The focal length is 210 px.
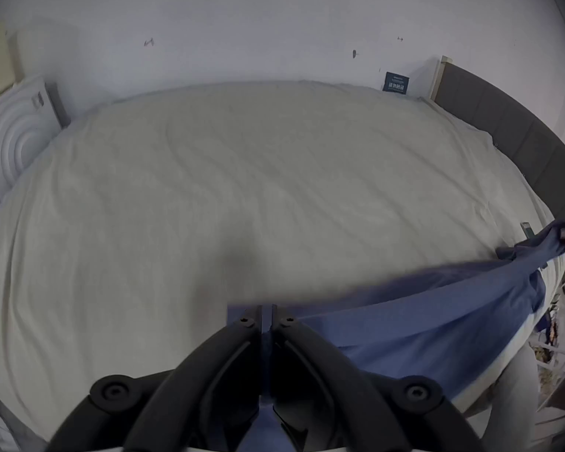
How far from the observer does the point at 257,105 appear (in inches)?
21.98

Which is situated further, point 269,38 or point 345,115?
point 269,38

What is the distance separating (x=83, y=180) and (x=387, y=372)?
621mm

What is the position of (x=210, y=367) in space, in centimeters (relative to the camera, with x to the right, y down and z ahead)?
(-2.3, 4.7, 5.7)

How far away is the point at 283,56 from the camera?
2.542ft

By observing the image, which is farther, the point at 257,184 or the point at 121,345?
the point at 257,184

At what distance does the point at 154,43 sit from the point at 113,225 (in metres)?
0.944

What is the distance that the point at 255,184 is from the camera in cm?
33.3

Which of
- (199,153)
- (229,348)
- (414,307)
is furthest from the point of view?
(199,153)

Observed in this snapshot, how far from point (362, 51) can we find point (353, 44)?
63mm

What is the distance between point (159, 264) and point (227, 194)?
0.476ft

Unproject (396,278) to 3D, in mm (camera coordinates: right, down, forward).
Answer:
(153, 71, 252)

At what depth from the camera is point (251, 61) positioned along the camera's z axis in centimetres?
76.7

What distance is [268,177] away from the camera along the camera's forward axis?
0.346 meters

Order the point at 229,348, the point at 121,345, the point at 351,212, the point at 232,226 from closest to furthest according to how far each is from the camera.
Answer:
the point at 229,348 → the point at 121,345 → the point at 232,226 → the point at 351,212

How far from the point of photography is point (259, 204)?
308 millimetres

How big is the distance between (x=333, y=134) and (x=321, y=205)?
244 millimetres

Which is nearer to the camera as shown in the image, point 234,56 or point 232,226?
point 232,226

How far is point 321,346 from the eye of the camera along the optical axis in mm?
71

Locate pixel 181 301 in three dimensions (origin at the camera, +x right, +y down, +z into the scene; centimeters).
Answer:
(-11.3, 8.8, 21.1)

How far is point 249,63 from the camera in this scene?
0.774 metres

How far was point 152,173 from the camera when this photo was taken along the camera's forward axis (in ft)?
1.100

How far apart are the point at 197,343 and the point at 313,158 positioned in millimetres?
357
